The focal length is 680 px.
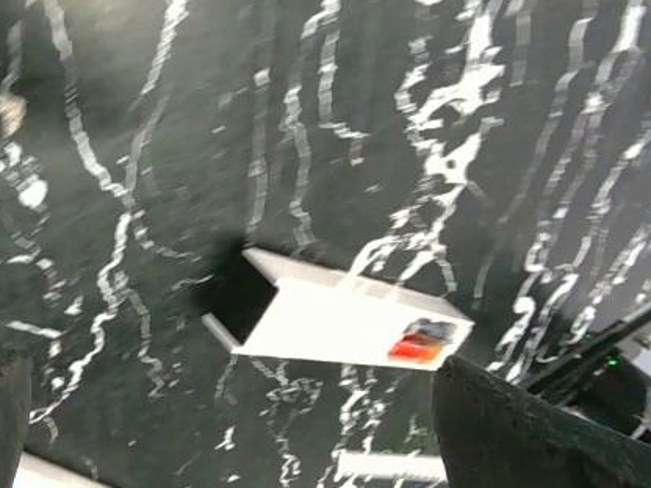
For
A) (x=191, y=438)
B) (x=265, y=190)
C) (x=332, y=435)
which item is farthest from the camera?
(x=332, y=435)

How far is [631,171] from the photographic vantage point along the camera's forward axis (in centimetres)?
41.1

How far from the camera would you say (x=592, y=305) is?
0.520 metres

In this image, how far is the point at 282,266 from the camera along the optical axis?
22.5 cm

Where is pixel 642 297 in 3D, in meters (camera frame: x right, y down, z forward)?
(0.264, 0.047, 0.602)

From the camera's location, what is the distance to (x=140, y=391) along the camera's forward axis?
228 millimetres

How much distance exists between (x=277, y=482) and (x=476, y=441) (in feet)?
0.796

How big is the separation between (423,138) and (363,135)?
0.033 metres

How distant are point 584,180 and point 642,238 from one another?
153mm

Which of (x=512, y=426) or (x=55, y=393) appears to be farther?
(x=55, y=393)

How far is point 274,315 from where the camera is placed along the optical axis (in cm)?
21.4

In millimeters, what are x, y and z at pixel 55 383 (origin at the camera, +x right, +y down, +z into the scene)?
(-83, 43, 198)

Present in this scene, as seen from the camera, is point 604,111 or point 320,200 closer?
point 320,200

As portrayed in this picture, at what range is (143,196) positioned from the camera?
0.594 feet

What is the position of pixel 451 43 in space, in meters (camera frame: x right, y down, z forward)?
(0.040, -0.066, 0.234)

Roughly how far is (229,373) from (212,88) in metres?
0.122

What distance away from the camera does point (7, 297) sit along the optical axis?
169 millimetres

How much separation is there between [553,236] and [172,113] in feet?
0.899

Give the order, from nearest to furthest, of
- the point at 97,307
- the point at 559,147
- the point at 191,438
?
the point at 97,307, the point at 191,438, the point at 559,147

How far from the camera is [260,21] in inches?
6.92

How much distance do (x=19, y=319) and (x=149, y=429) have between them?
8.7 cm

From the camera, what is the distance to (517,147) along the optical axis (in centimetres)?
30.5

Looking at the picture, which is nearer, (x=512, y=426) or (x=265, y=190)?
(x=512, y=426)
